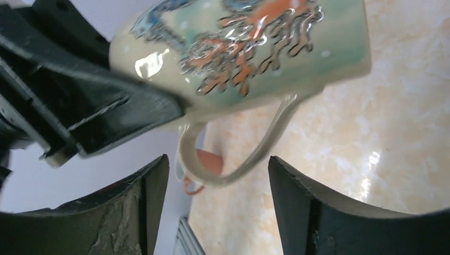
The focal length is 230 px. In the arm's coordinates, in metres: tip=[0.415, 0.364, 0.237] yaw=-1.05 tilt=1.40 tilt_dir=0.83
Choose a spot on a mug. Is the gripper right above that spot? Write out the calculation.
Mug: at (239, 54)
Going straight down, the gripper lands at: (388, 182)
Gap right in the picture ≈ 0.053 m (as if seen from straight overhead; perspective puts the point's pixel left of the landing spot)
Gap up in the picture ≈ 0.041 m
Picture right, in the arm's axes = (cos(yaw), sin(yaw)) = (cos(-1.05), sin(-1.05)) = (0.498, -0.867)
Picture up, in the arm's axes = (-sin(yaw), cos(yaw)) = (0.867, 0.498)
Move = gap right × picture right + gap up × picture up = 0.053 × (0.498, -0.867) + 0.041 × (0.867, 0.498) = (0.062, -0.026) m
Goal = tip + move = (0.415, 0.364) + (0.062, -0.026) = (0.477, 0.338) m
Distance to move = √(0.062² + (-0.026)²) = 0.067 m
Lined up (within 0.02 m)? 0.067 ≥ 0.02, so no
